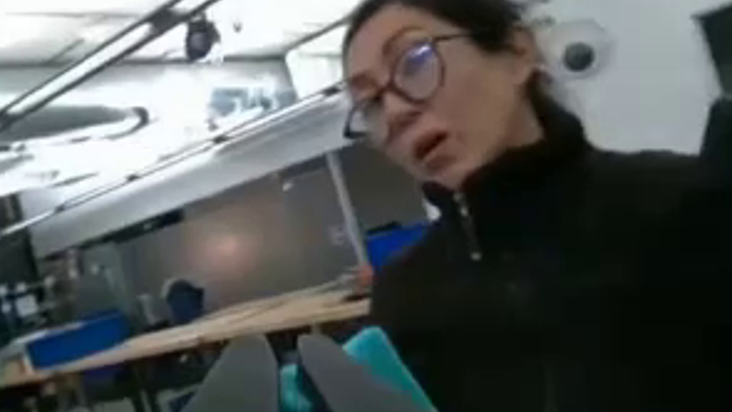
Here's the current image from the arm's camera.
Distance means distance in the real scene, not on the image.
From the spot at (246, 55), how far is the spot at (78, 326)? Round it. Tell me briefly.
Around 2.2m.
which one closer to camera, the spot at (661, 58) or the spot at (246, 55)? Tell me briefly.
I'd say the spot at (661, 58).
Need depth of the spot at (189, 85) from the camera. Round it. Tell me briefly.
Close to 5.4m.
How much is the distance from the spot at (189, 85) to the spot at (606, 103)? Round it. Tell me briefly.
Around 3.0m, point to point.
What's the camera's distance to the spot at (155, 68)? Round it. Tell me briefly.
Somewhere near 5.4m.
